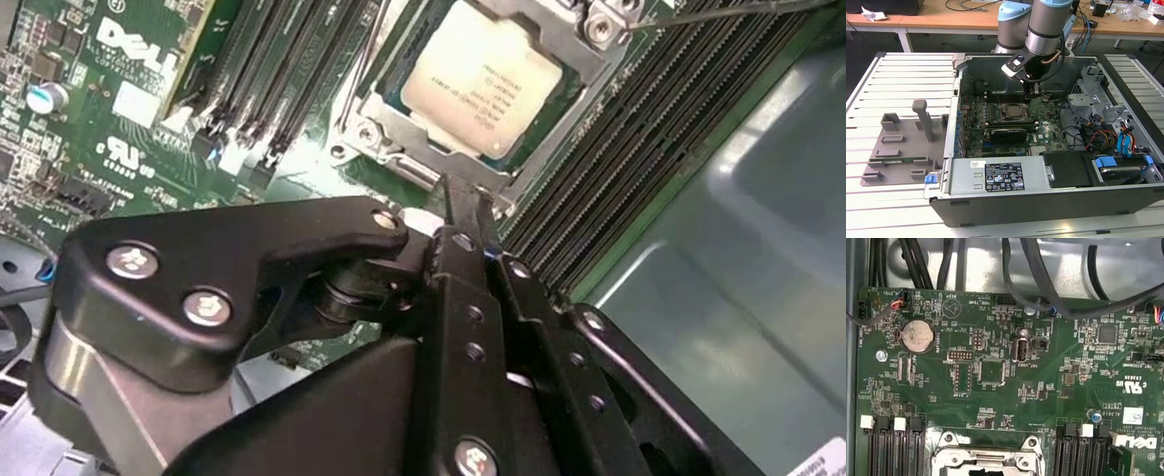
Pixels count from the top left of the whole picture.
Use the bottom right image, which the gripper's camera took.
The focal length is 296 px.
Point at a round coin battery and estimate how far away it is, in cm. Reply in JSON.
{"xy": [917, 336], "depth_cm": 18.9}
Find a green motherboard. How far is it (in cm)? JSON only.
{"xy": [1030, 381], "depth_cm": 19.8}
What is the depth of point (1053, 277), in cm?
20.6
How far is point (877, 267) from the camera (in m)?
0.205
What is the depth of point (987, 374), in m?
0.198
